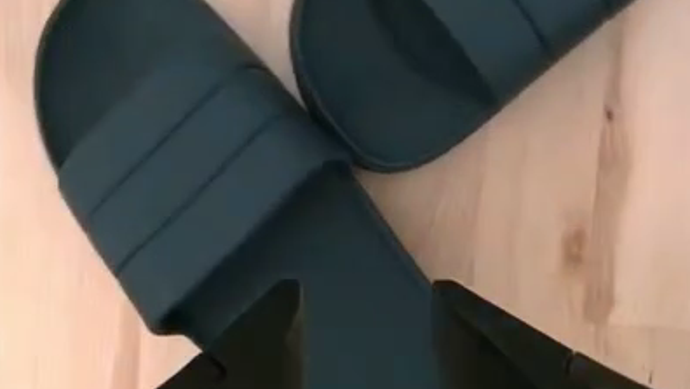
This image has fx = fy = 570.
Looking through the camera, the spot at (x=0, y=348) is about 24.1 cm away.
The estimated depth of the spot at (x=206, y=384) from the camera is 6.4 cm.
Of the spot at (x=18, y=11) and the spot at (x=528, y=2), nearest the camera position is the spot at (x=528, y=2).
The spot at (x=668, y=300) appears at a camera distance of 24.4 cm.
